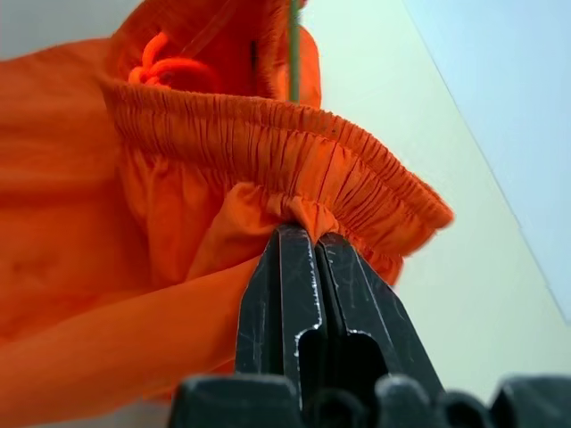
Is the spot at (183, 325) out past 0.05 metres from the camera? Answer in JSON.
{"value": true}
Could you estimate how far the spot at (178, 114) is from the camera (m)? Answer in JSON.
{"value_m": 0.116}
Quick one: depth of the spot at (344, 311) (m)? Answer in JSON.
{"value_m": 0.063}
